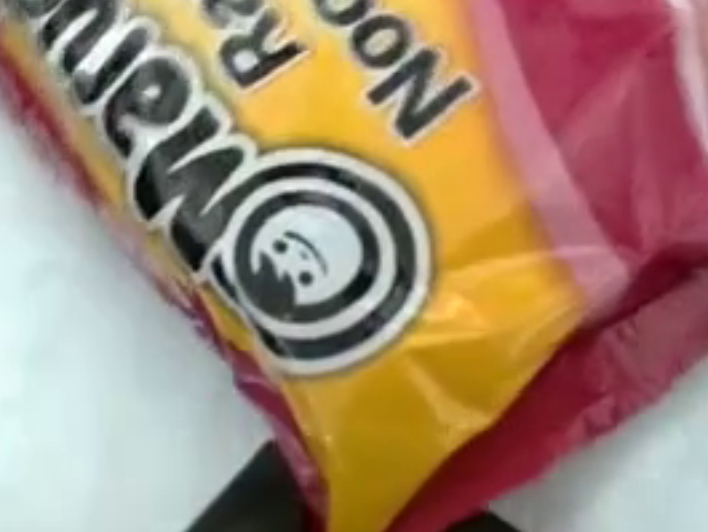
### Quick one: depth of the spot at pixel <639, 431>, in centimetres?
about 11.4 cm

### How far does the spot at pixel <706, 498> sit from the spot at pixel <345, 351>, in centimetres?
about 5.4 cm

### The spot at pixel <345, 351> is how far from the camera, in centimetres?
about 8.3 cm

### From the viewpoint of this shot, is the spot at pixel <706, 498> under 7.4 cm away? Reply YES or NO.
NO

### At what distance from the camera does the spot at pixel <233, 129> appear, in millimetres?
about 91 mm

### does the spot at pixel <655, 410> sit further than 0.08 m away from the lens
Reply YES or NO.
YES

